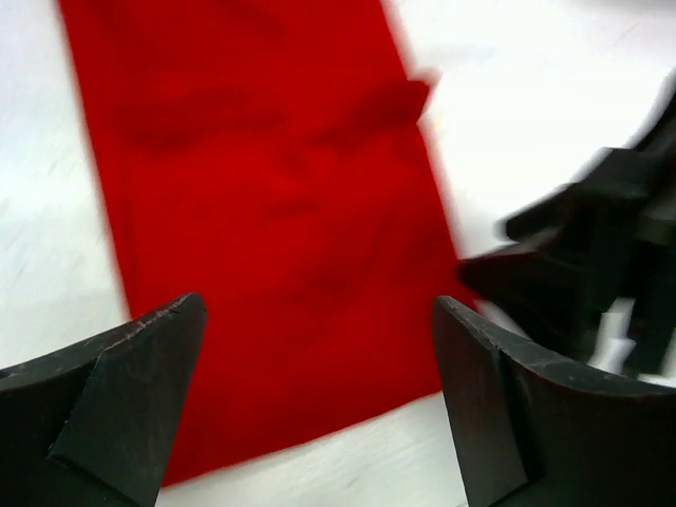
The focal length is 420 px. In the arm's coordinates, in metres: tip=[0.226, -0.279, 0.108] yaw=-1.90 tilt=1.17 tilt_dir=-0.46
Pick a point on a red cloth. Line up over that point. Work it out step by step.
Red cloth: at (259, 147)
Going straight down, the gripper lands at: (272, 328)
Error right in the image ~ -0.013 m
Error up in the image ~ 0.113 m
Image right, in the arm's axes = (cos(yaw), sin(yaw)) = (cos(-1.90), sin(-1.90)) = (-0.323, -0.946)
Image up, in the arm's axes = (-sin(yaw), cos(yaw)) = (0.946, -0.323)
Move = error right * image right + error up * image up = -0.013 * (-0.323, -0.946) + 0.113 * (0.946, -0.323) = (0.111, -0.024) m
Target = tip + move = (0.226, -0.279) + (0.111, -0.024) = (0.337, -0.303) m
Length of the move = sqrt(0.111**2 + (-0.024)**2) = 0.114 m
Already lined up (within 0.02 m)? 0.114 >= 0.02, so no
